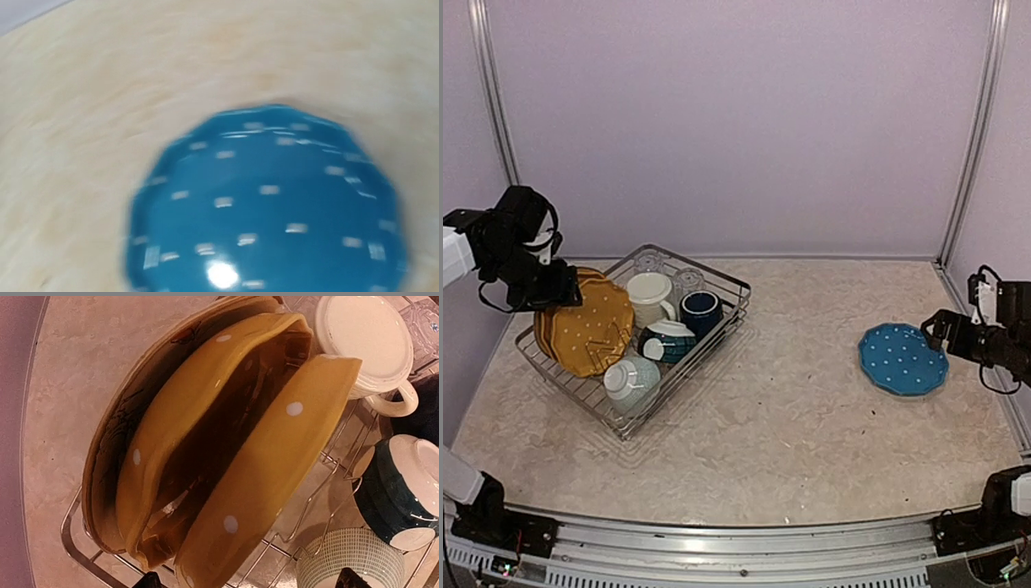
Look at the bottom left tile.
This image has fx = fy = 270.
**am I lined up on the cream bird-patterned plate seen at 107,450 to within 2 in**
Nope

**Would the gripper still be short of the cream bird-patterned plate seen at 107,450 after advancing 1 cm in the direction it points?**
Yep

